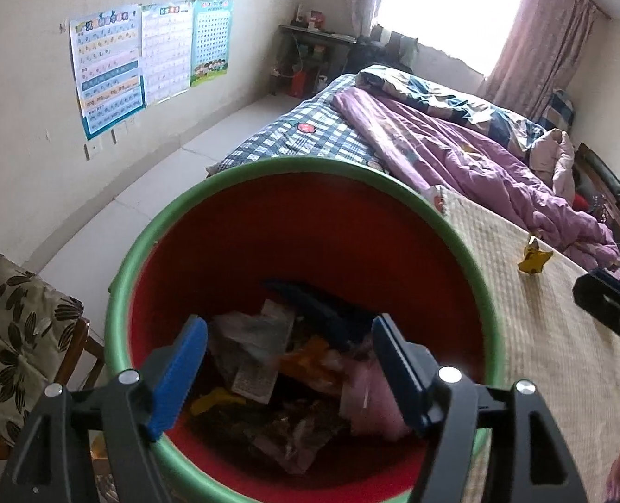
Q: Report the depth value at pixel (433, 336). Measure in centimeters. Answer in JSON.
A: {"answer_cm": 20.7}
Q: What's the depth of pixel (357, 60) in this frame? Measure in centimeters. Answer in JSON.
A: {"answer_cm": 204.5}
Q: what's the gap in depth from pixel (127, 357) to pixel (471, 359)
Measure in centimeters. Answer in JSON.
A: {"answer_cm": 5.9}
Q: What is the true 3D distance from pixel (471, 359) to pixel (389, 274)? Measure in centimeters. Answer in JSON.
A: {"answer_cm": 10.4}
